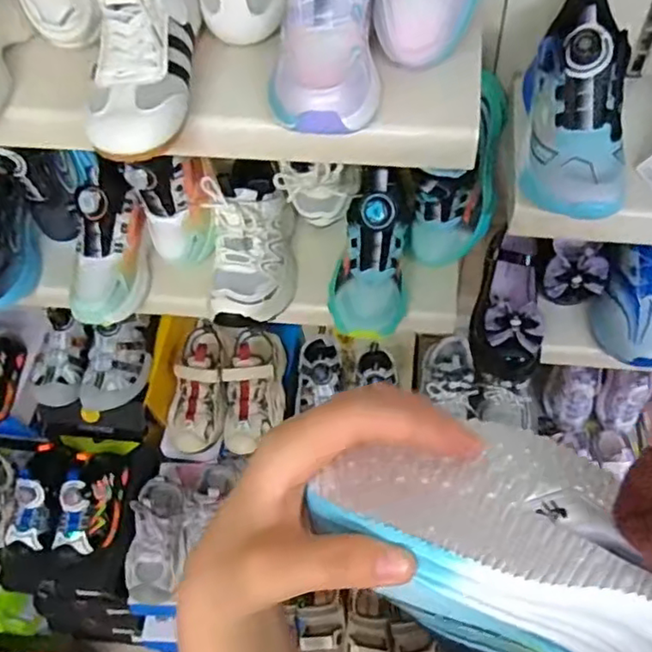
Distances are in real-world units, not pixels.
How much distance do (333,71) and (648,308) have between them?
49.5cm

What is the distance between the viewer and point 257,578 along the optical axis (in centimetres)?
21.0

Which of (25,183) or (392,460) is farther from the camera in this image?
(25,183)

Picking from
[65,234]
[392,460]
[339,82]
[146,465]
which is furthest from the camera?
[146,465]

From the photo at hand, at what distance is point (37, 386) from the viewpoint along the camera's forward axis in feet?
3.398

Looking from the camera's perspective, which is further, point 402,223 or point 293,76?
point 402,223

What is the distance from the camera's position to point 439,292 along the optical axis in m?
0.773

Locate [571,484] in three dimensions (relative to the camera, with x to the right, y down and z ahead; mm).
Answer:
(102, 66, 239)

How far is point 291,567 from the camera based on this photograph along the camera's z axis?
203 millimetres

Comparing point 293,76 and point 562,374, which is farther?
point 562,374

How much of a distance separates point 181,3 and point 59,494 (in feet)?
2.364

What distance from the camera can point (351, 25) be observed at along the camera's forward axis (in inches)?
19.88

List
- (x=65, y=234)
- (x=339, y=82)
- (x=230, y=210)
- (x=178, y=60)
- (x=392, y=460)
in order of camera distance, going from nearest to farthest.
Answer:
(x=392, y=460) < (x=339, y=82) < (x=178, y=60) < (x=230, y=210) < (x=65, y=234)

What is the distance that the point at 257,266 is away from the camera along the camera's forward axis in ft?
2.471

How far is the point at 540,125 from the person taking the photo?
56.9cm

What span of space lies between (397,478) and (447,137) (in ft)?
1.291

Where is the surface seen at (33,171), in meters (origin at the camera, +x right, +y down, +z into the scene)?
(-0.349, -0.182, 0.787)

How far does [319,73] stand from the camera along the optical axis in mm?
500

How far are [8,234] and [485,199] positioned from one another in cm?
59.8

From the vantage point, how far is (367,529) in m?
0.208

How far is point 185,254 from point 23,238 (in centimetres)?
20.8

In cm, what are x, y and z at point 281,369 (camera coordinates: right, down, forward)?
(-7.8, 8.1, 109.8)

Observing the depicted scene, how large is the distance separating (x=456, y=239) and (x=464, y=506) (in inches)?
22.65
